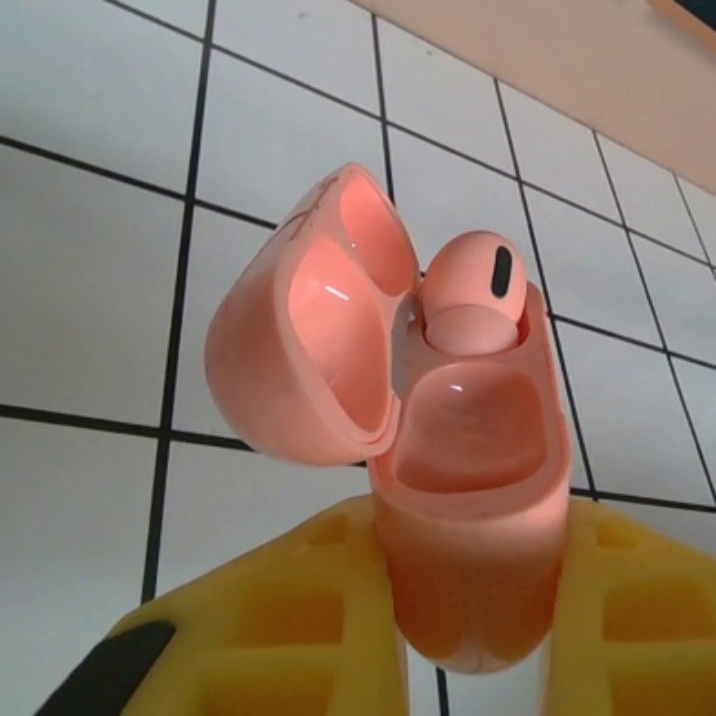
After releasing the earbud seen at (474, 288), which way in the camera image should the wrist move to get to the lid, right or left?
left

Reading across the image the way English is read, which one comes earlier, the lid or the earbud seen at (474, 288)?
the lid

